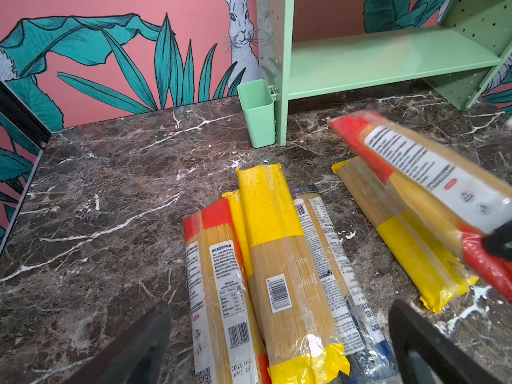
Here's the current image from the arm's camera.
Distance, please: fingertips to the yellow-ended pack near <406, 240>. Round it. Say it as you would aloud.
Thirty-two centimetres.
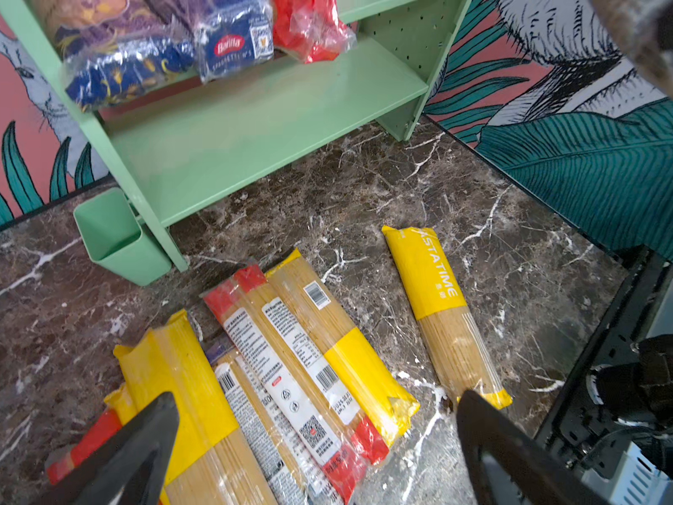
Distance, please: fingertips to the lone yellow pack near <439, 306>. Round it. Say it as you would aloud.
Thirty-seven centimetres.
